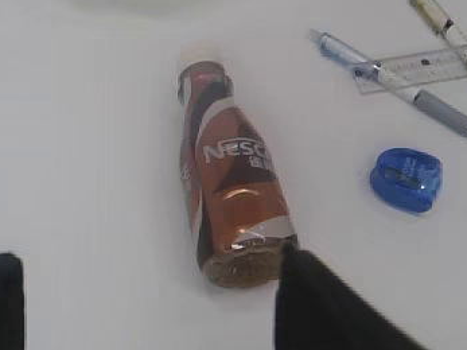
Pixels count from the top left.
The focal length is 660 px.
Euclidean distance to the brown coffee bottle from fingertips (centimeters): 25.0
